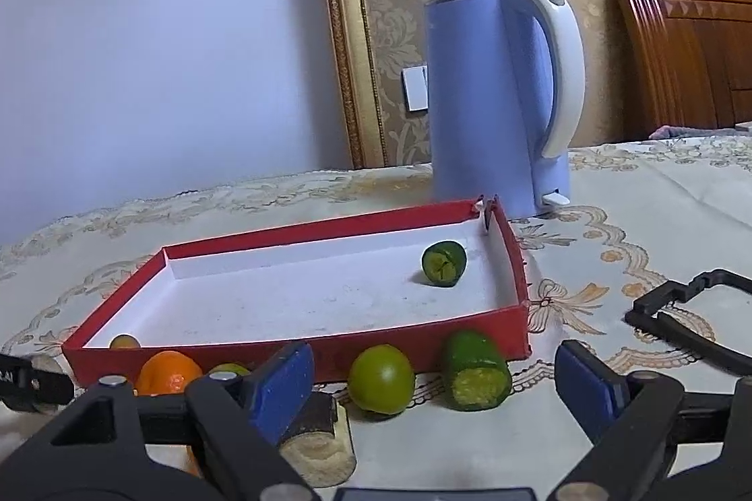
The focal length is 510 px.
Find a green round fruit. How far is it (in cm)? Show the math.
Location: (382, 376)
Edge pixels: (374, 412), (390, 345)
Size in the image = sqrt((390 - 374)^2 + (412 - 345)^2) = 69 px
Actual size: about 3.5 cm
Distance = focal length * actual size / size in the image = 510 * 3.5 / 69 = 25.9 cm
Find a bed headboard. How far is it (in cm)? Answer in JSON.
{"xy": [719, 48], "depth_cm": 103.2}
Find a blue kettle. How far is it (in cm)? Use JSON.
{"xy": [506, 73], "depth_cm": 45.5}
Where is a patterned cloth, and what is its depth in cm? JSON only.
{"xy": [648, 215], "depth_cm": 45.2}
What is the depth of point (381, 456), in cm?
21.9
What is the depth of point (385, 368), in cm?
24.3
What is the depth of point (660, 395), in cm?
8.3
